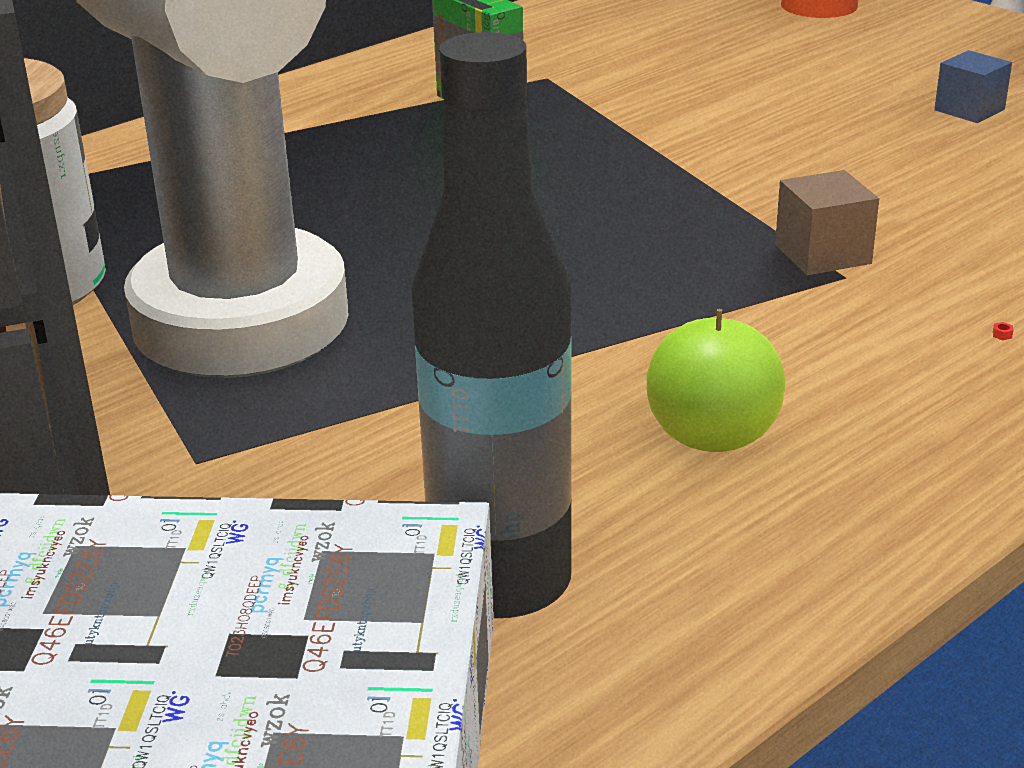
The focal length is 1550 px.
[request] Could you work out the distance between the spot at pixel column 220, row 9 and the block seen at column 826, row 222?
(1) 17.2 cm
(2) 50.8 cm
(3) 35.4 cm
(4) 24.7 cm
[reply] 3
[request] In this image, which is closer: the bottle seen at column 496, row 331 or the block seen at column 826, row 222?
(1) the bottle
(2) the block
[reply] 1
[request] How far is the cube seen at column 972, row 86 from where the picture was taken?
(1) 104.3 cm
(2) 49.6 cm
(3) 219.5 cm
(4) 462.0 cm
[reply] 1
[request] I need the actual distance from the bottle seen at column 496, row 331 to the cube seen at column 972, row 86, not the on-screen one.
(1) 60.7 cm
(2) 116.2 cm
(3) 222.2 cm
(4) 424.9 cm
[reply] 1
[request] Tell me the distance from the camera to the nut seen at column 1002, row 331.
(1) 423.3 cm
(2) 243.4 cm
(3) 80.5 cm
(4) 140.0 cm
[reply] 3
